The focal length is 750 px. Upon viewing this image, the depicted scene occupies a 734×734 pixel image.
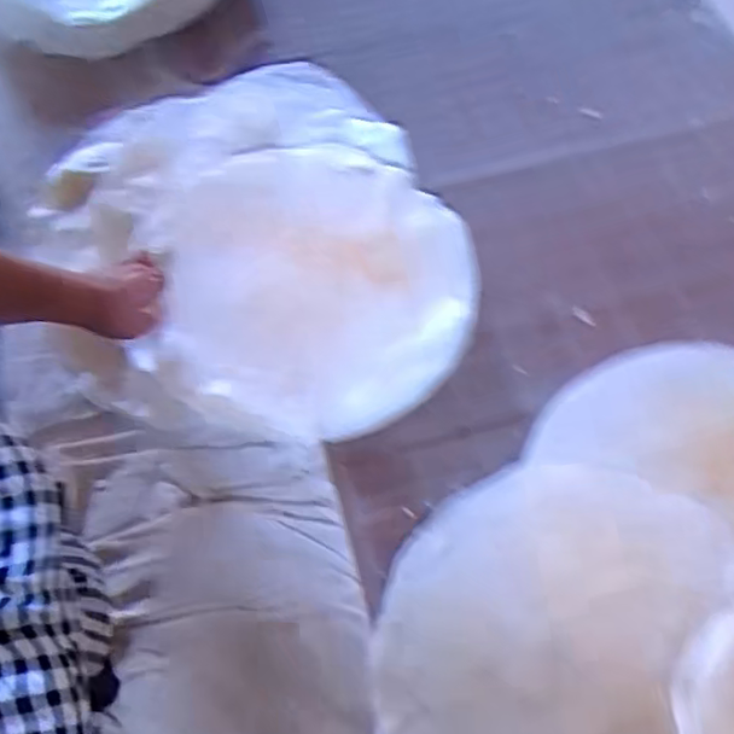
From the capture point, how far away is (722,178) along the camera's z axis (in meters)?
0.974

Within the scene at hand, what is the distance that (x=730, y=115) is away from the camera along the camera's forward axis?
40.17 inches

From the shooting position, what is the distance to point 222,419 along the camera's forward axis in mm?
753

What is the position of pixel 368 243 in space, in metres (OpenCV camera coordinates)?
(0.002, -0.144, 0.878)

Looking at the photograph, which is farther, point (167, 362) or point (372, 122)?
point (372, 122)

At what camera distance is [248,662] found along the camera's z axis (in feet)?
2.177

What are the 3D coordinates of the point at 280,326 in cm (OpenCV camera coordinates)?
(-9.0, -4.2, 78.3)

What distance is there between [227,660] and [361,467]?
8.45 inches

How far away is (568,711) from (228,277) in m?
0.544

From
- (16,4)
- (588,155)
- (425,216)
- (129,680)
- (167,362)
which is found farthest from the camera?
(16,4)

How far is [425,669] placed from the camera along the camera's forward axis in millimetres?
645

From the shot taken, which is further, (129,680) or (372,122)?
(372,122)

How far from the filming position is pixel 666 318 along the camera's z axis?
0.818 metres

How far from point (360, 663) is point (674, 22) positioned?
1.030 metres

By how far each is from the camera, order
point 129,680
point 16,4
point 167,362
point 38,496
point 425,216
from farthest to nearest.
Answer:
1. point 16,4
2. point 425,216
3. point 167,362
4. point 129,680
5. point 38,496

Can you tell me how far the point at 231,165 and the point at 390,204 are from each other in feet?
0.713

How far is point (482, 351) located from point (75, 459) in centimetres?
43.9

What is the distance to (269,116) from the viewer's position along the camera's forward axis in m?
1.014

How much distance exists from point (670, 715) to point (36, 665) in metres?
0.516

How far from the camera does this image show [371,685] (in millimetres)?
641

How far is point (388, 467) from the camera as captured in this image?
0.749 m

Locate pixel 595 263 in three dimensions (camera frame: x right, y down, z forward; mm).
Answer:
(261, -118, 860)

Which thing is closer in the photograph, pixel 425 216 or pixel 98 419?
pixel 98 419
